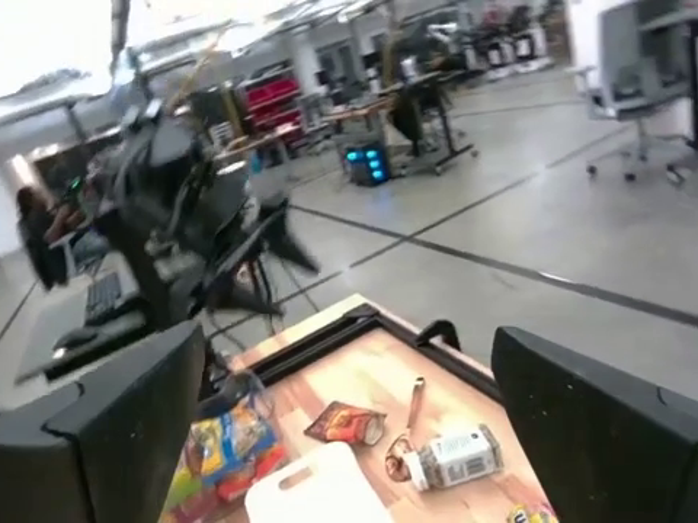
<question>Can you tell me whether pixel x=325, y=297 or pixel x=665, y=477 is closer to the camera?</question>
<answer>Pixel x=665, y=477 is nearer.</answer>
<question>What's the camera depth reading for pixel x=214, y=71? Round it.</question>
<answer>Close to 17 feet.</answer>
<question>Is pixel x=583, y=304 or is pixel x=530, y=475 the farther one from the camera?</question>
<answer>Pixel x=583, y=304 is the farther one.</answer>
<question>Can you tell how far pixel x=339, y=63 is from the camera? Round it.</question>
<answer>Looks like 18 feet.</answer>
